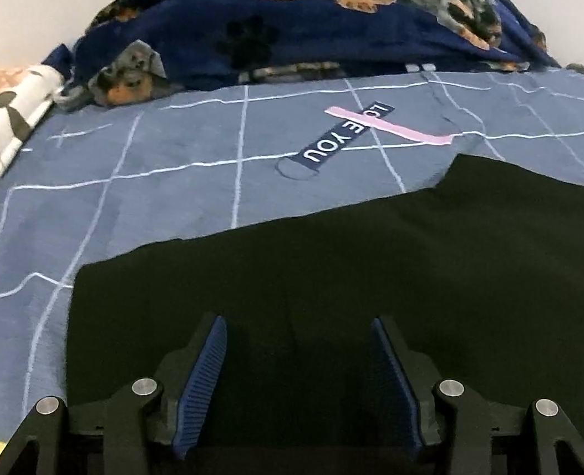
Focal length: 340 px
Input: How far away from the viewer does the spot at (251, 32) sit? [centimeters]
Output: 36.1
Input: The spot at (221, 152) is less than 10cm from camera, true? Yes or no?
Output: No
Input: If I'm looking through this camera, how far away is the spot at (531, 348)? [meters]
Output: 0.134
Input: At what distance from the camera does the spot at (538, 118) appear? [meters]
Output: 0.339
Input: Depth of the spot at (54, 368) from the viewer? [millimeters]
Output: 145
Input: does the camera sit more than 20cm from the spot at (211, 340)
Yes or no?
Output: No
